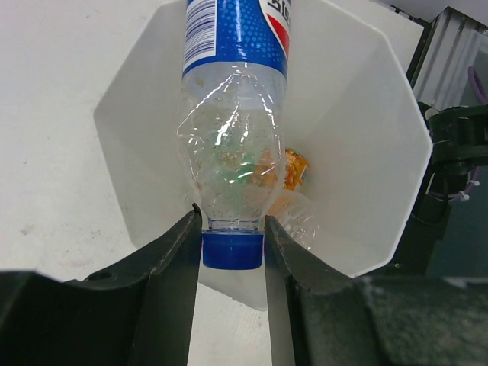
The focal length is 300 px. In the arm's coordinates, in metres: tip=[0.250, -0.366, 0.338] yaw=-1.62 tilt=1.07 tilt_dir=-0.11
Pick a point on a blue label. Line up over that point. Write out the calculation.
Blue label: at (229, 30)
Where the gripper would land: (232, 220)
Offset right in the picture ≈ -0.005 m
Offset up in the picture ≈ 0.076 m
Picture right, in the arm's axes = (cos(yaw), sin(yaw)) = (cos(-1.62), sin(-1.62)) = (-0.049, -0.999)
Picture up, in the arm's axes = (-sin(yaw), cos(yaw)) = (0.999, -0.049)
Move = offset right · picture right + offset up · picture up = -0.005 · (-0.049, -0.999) + 0.076 · (0.999, -0.049) = (0.076, 0.001) m
Target = tip + move = (0.250, -0.366) + (0.076, 0.001) = (0.326, -0.365) m
Length of the move = √(0.076² + 0.001²) = 0.076 m
Already lined up (within 0.02 m)? 0.076 ≥ 0.02, so no
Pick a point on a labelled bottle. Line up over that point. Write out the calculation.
Labelled bottle: at (231, 148)
Where the gripper would land: (232, 220)
Offset right in the picture ≈ -0.002 m
Offset up in the picture ≈ 0.029 m
Picture right, in the arm's axes = (cos(yaw), sin(yaw)) = (cos(-1.62), sin(-1.62)) = (-0.049, -0.999)
Picture up, in the arm's axes = (-sin(yaw), cos(yaw)) = (0.999, -0.049)
Move = offset right · picture right + offset up · picture up = -0.002 · (-0.049, -0.999) + 0.029 · (0.999, -0.049) = (0.029, 0.001) m
Target = tip + move = (0.250, -0.366) + (0.029, 0.001) = (0.279, -0.365) m
Length of the move = √(0.029² + 0.001²) = 0.029 m
Already lined up (within 0.02 m)? 0.029 ≥ 0.02, so no
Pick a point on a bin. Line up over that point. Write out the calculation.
Bin: at (353, 120)
Where the gripper would land: (232, 220)
Offset right in the picture ≈ 0.114 m
Offset up in the picture ≈ 0.098 m
Picture right, in the arm's axes = (cos(yaw), sin(yaw)) = (cos(-1.62), sin(-1.62)) = (-0.049, -0.999)
Picture up, in the arm's axes = (-sin(yaw), cos(yaw)) = (0.999, -0.049)
Move = offset right · picture right + offset up · picture up = 0.114 · (-0.049, -0.999) + 0.098 · (0.999, -0.049) = (0.092, -0.119) m
Target = tip + move = (0.250, -0.366) + (0.092, -0.119) = (0.342, -0.485) m
Length of the move = √(0.092² + (-0.119)²) = 0.150 m
Already lined up (within 0.02 m)? 0.150 ≥ 0.02, so no
